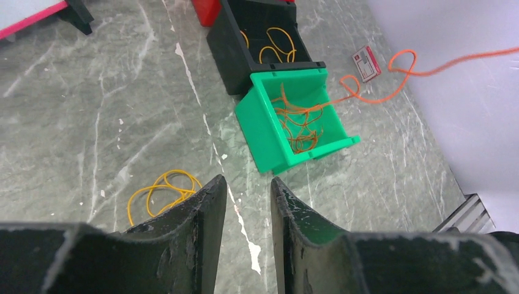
Relative position in the image: is the small red-and-white box at x=365, y=60 right or left of the black bin at x=245, y=15?
Answer:
Right.
Compared with 20 mm, is the small red-and-white box at x=365, y=60 narrower?
Answer:
No.
What camera-frame translation would place the black bin at x=245, y=15 exactly where the adjoining green bin at x=303, y=82 is (left/right, up/down, forward/back)?
Answer:
85 mm right, 98 mm down and 0 mm forward.
To be at the adjoining green bin at x=303, y=82, must the small red-and-white box at x=365, y=60 go farther from the camera or closer to it?
Answer:
Closer.
